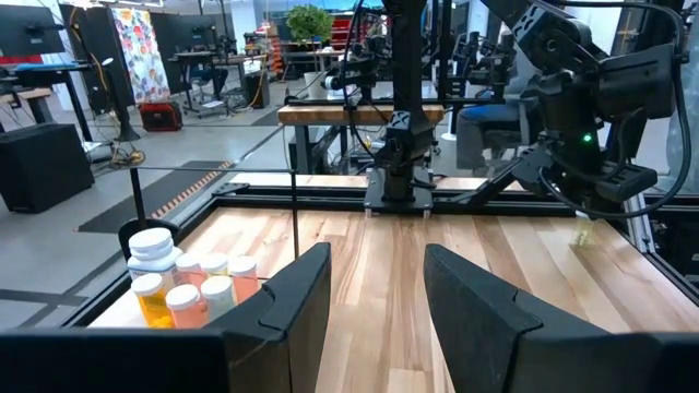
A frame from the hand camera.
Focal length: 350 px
Q1. Report the depth value at the spot at pixel <68, 108>.
Options: 2.08 m | 3.61 m
A1. 3.61 m

Q2. Work out which of the spot at pixel <371, 341> and the spot at pixel <104, 42> is closer to the camera.
Options: the spot at pixel <371, 341> | the spot at pixel <104, 42>
A2. the spot at pixel <371, 341>

Q3. Which sits closer to the camera, the spot at pixel <211, 225> or the spot at pixel <214, 85>, in this frame?
Options: the spot at pixel <211, 225> | the spot at pixel <214, 85>
A3. the spot at pixel <211, 225>

Q4. Is the spot at pixel <179, 66> nearer to the camera than the spot at pixel <84, 108>, or the other way round?
Options: the spot at pixel <179, 66> | the spot at pixel <84, 108>
A4. the spot at pixel <84, 108>

Q5. Could you work out the distance between the spot at pixel <104, 42> and the spot at pixel <211, 225>?
Options: 2.14 m | 4.37 m
A5. 4.37 m

